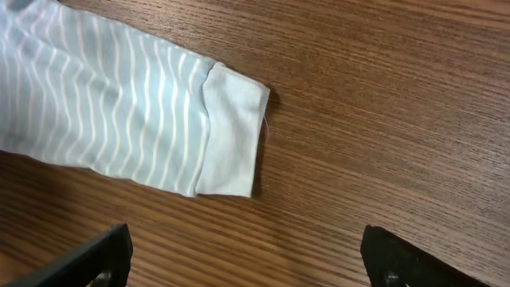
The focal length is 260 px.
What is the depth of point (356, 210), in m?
0.15
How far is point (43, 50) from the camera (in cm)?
16.7
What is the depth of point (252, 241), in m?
0.17
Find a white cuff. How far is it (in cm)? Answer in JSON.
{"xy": [231, 131], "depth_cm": 14.9}
